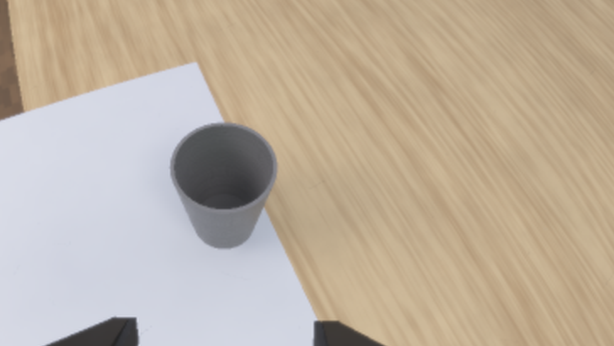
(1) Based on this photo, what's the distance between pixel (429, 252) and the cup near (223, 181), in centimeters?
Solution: Roughly 20.2 centimeters.
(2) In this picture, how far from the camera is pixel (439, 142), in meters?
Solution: Depth: 0.525 meters.
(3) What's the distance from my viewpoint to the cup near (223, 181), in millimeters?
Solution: Maybe 434 millimeters.
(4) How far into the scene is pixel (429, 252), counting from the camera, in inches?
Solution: Roughly 17.8 inches from the viewpoint.
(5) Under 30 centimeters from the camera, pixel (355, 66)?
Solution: No
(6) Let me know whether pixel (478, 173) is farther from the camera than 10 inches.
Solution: Yes
